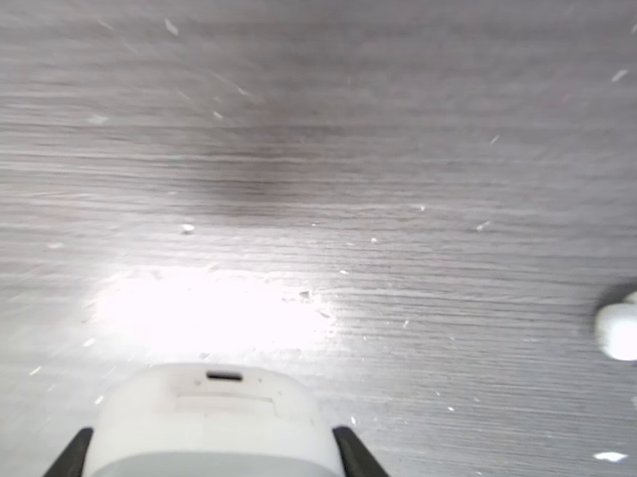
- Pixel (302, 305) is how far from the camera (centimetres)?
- roughly 16.6 centimetres
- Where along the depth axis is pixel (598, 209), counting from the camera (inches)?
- roughly 6.8 inches
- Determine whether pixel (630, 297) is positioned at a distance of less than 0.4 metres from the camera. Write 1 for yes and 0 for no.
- 1
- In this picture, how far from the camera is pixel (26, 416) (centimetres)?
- roughly 16.5 centimetres
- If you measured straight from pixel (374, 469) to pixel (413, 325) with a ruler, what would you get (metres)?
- roughly 0.096 metres
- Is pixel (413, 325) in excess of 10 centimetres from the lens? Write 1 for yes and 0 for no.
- 1
